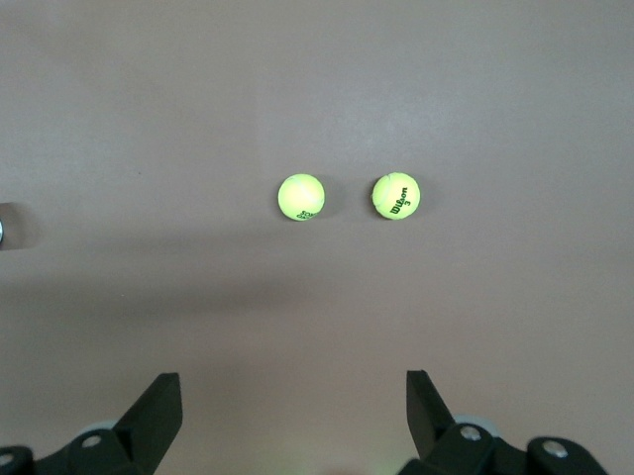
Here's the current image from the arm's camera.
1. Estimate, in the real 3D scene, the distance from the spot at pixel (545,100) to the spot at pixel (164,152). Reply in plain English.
Looks like 22.7 inches.
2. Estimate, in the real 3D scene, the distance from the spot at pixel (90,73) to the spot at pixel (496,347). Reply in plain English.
Looks like 30.2 inches.
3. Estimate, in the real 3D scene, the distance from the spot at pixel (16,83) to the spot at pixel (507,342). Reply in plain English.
Looks like 34.1 inches.
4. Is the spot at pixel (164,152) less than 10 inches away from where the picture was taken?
Nope
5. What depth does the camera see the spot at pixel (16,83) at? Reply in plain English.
Around 22.3 inches.
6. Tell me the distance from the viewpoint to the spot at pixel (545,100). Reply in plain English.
The camera is 22.2 inches from the spot at pixel (545,100).
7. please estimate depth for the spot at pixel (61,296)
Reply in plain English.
The camera is 24.5 inches from the spot at pixel (61,296).
